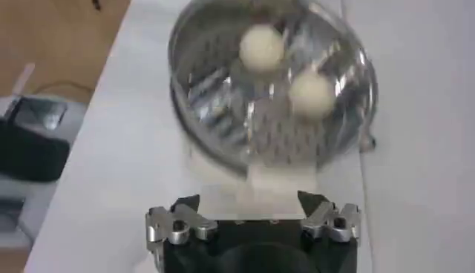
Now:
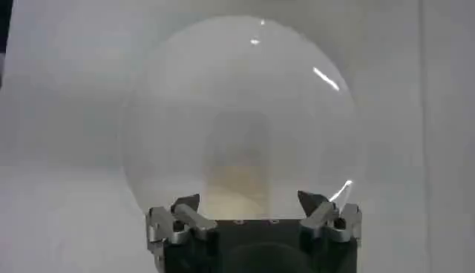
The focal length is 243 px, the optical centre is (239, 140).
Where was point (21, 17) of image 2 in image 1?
[52, 220]
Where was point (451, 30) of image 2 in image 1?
[390, 218]
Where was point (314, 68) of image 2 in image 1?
hidden
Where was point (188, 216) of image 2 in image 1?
on the gripper
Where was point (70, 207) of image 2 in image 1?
out of view
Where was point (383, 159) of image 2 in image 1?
out of view
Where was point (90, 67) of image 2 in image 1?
[94, 261]
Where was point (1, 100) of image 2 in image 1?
out of view
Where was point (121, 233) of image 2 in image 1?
out of view
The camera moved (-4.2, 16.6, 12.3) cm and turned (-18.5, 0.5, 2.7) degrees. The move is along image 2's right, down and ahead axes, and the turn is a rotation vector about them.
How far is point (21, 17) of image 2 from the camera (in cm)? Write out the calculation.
Same point in image 1: (52, 220)
Lens distortion: small
Corrected for the turn = (52, 220) rotated by (18.5, -0.5, -2.7) degrees = (61, 147)
Disparity in y = 147 − 17 = 130 px
Pixels from centre = 147 − 140 = 7 px
Depth = (focal length × move down − pixels from centre × move ahead) ÷ disparity = (243 × 16.6 − 7 × 12.3) ÷ 130 = (4033.8 − 86.1) ÷ 130 = 3947.7 ÷ 130 = 30.4 cm
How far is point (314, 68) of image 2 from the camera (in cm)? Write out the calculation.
Same point in image 1: hidden, so can't triangulate
Estimated depth ≈ 33.7 cm
